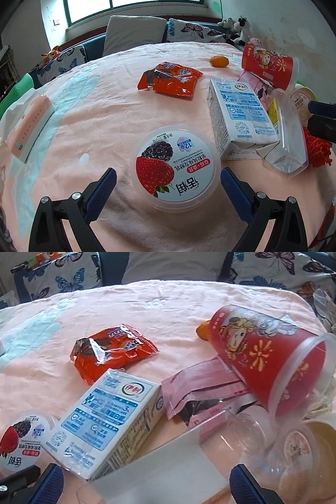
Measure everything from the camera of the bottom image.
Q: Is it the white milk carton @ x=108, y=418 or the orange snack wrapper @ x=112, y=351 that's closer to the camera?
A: The white milk carton.
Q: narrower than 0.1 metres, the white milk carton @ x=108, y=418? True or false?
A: True.
